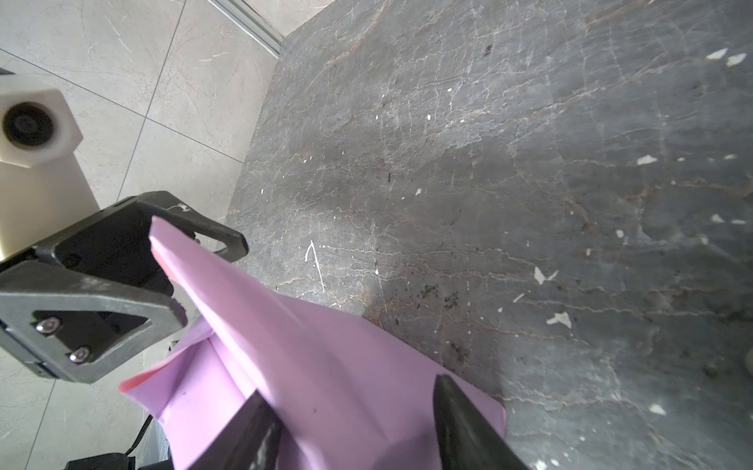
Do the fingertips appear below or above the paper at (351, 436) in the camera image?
Above.
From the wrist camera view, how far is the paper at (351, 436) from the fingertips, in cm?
Roughly 2.4 cm.
